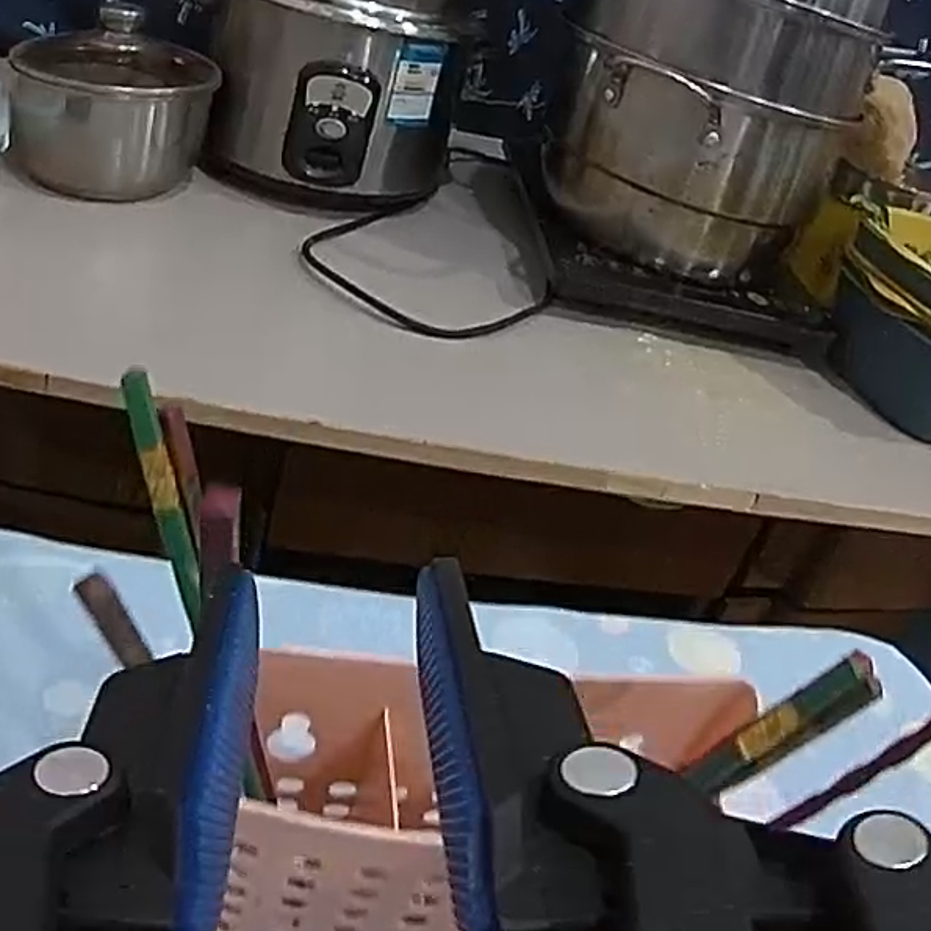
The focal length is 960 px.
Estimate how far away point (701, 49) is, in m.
0.69
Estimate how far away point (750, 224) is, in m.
0.75
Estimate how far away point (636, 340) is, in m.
0.77
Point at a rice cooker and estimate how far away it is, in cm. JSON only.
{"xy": [341, 74], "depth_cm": 78.7}
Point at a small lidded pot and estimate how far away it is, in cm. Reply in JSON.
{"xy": [115, 113], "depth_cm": 75.9}
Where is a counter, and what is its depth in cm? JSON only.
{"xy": [177, 324], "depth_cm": 64.9}
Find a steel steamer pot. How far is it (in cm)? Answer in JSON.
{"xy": [725, 74], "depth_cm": 68.7}
